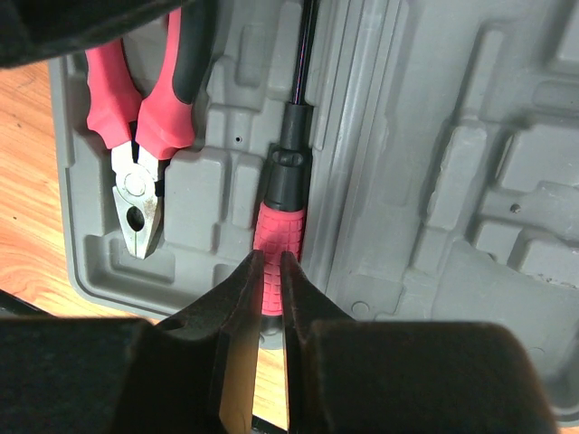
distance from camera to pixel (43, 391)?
Approx. 3.0 cm

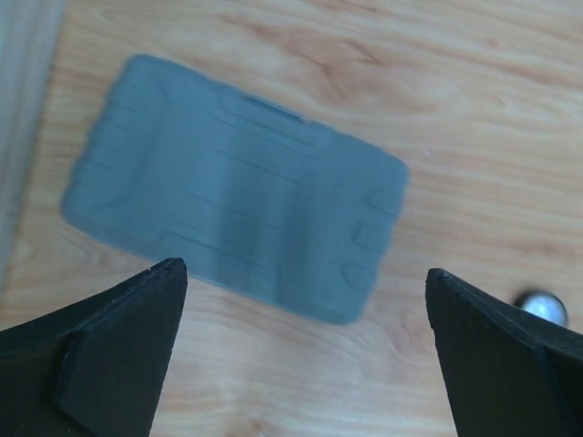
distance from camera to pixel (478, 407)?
Approx. 9.9 cm

